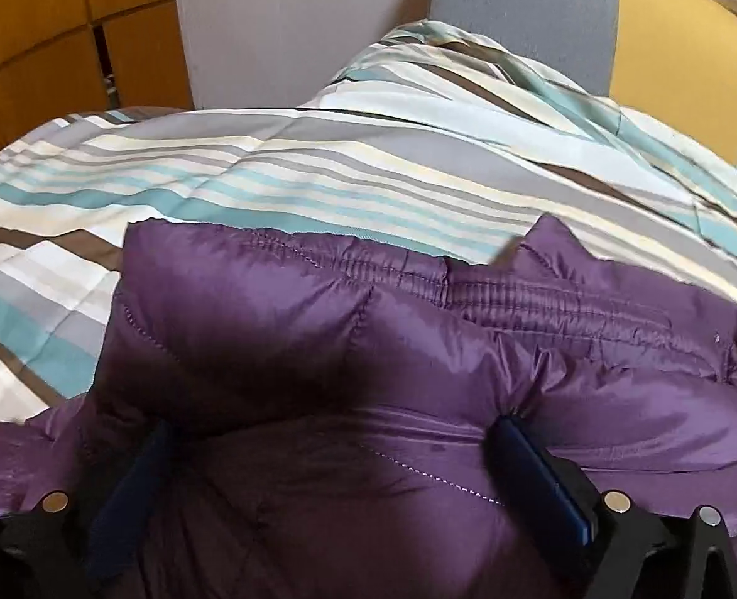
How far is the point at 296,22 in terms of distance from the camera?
934 millimetres

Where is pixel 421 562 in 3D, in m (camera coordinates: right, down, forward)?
(0.014, 0.063, 0.078)

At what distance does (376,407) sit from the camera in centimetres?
9.9

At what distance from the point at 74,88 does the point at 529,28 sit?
1108mm

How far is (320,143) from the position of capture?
24.9cm

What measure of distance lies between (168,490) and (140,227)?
73 millimetres

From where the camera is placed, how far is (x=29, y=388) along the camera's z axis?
0.124 meters

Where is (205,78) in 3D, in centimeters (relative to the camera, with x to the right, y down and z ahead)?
(-57.3, -81.0, 115.5)

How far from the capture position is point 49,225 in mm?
203

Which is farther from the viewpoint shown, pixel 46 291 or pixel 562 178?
pixel 562 178

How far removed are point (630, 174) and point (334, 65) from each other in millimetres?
972

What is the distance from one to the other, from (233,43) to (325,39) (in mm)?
337

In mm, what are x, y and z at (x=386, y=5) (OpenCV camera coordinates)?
(66, -797, 834)

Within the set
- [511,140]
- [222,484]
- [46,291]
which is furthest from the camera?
[511,140]

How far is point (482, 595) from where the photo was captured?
0.232ft

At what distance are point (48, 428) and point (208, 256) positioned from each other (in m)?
0.100

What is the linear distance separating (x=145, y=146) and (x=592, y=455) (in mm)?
354

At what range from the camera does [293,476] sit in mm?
93

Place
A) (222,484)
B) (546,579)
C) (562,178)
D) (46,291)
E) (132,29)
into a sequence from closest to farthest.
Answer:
(546,579), (222,484), (46,291), (562,178), (132,29)

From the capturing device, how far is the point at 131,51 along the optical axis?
84.7 cm

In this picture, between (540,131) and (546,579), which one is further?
(540,131)

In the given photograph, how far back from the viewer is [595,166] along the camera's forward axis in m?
0.318

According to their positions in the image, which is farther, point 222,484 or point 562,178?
point 562,178
